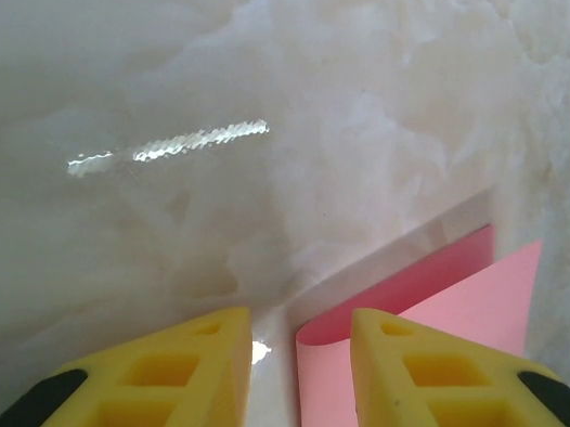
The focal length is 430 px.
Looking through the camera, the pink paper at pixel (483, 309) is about 15.8 cm away.
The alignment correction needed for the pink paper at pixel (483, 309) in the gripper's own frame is 6.8 cm right and 4.4 cm down.
